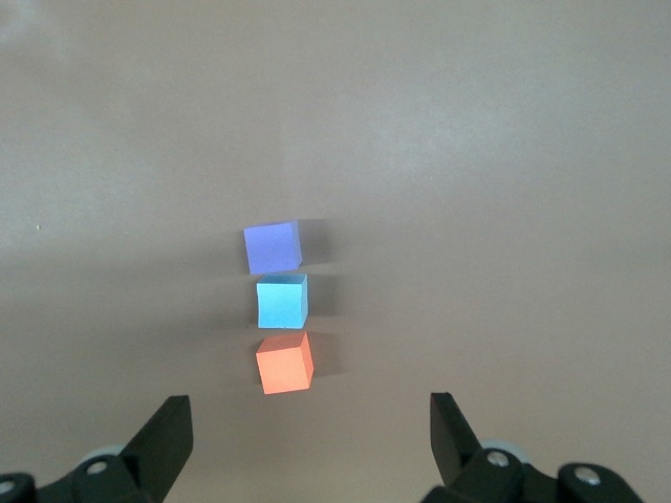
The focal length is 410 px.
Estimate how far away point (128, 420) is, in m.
0.632
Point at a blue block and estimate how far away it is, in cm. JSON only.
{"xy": [280, 292], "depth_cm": 51.6}
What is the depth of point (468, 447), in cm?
11.3
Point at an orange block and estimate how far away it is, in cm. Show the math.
Position in the image: (283, 355)
Opposite edges: (280, 336), (289, 390)
Size in the image = √((289 - 280)² + (390 - 336)²) = 55 px
True size ≈ 7.4 cm
Depth = focal length · true size / size in the image = 410 · 7.4 / 55 = 55.2 cm
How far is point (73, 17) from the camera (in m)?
0.523
